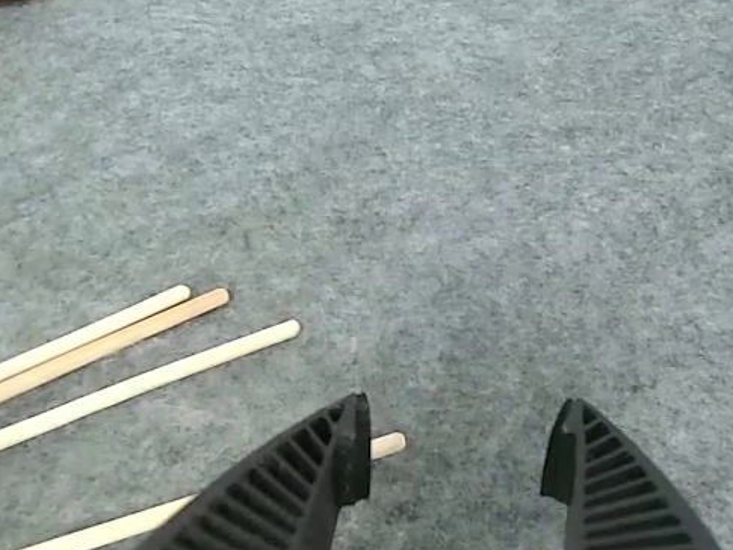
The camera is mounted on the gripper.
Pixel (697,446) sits 18.2 centimetres from the camera.
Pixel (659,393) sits 19.2 centimetres from the camera.
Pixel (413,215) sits 23.3 centimetres from the camera.
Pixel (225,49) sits 28.5 centimetres from the camera.
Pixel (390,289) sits 21.6 centimetres from the camera.
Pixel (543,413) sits 19.1 centimetres from the camera.
